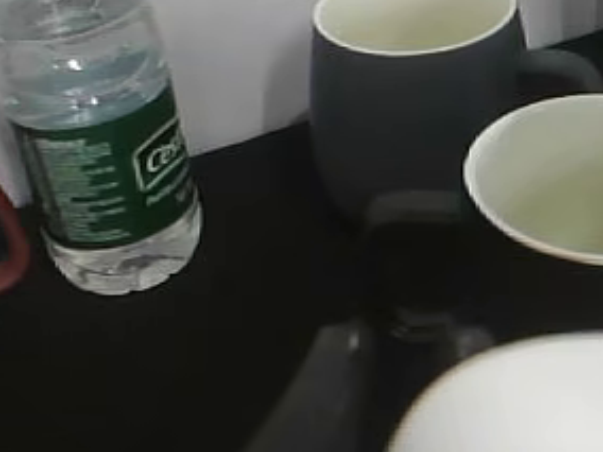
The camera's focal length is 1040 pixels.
distance camera the spot at column 45, row 145
No need to be exact.
37 cm

Depth to the grey mug located at column 410, row 75, please. No need to be exact.
37 cm

Along the viewing direction, how far away is the spot at column 230, row 374? No need to be exact.
36 cm

